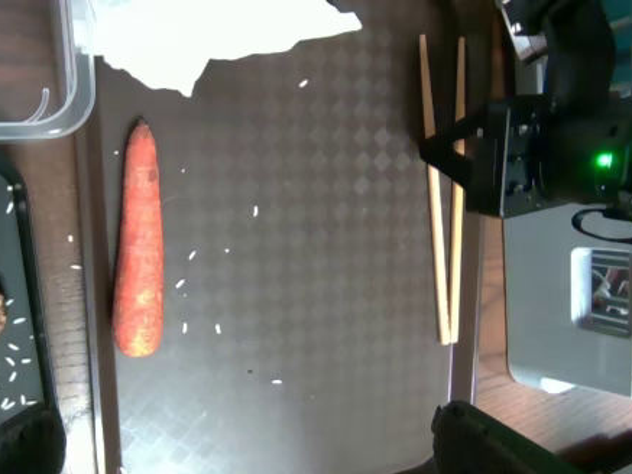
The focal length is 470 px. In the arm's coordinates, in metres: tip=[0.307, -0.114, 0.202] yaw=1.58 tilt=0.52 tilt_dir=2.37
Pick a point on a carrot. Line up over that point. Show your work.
Carrot: at (136, 305)
Where the gripper would land: (127, 288)
Gap right in the image ≈ 0.005 m
Gap up in the image ≈ -0.010 m
Image right, in the arm's axes = (cos(yaw), sin(yaw)) = (cos(1.58), sin(1.58)) = (-0.009, 1.000)
Image up, in the arm's axes = (-sin(yaw), cos(yaw)) = (-1.000, -0.009)
Move = gap right × image right + gap up × image up = 0.005 × (-0.009, 1.000) + (-0.010) × (-1.000, -0.009) = (0.010, 0.005) m
New position = tip + move = (0.307, -0.114) + (0.010, 0.005) = (0.317, -0.109) m
Distance to move = √(0.010² + 0.005²) = 0.011 m
Already lined up (within 0.02 m)? 0.011 < 0.02, so yes
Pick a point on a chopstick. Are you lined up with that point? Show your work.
Chopstick: at (436, 204)
Where the gripper would land: (127, 288)
Gap right in the image ≈ 0.240 m
Gap up in the image ≈ 0.054 m
Image right, in the arm's axes = (cos(yaw), sin(yaw)) = (cos(1.58), sin(1.58)) = (-0.009, 1.000)
Image up, in the arm's axes = (-sin(yaw), cos(yaw)) = (-1.000, -0.009)
Move = gap right × image right + gap up × image up = 0.240 × (-0.009, 1.000) + 0.054 × (-1.000, -0.009) = (-0.056, 0.240) m
New position = tip + move = (0.307, -0.114) + (-0.056, 0.240) = (0.251, 0.126) m
Distance to move = √((-0.056)² + 0.240²) = 0.246 m
Lined up (within 0.02 m)? 0.246 ≥ 0.02, so no
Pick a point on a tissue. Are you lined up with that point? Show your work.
Tissue: at (158, 38)
Where the gripper would land: (127, 288)
Gap right in the image ≈ 0.016 m
Gap up in the image ≈ 0.139 m
Image right, in the arm's axes = (cos(yaw), sin(yaw)) = (cos(1.58), sin(1.58)) = (-0.009, 1.000)
Image up, in the arm's axes = (-sin(yaw), cos(yaw)) = (-1.000, -0.009)
Move = gap right × image right + gap up × image up = 0.016 × (-0.009, 1.000) + 0.139 × (-1.000, -0.009) = (-0.139, 0.015) m
New position = tip + move = (0.307, -0.114) + (-0.139, 0.015) = (0.168, -0.099) m
Distance to move = √((-0.139)² + 0.015²) = 0.140 m
Lined up (within 0.02 m)? 0.140 ≥ 0.02, so no
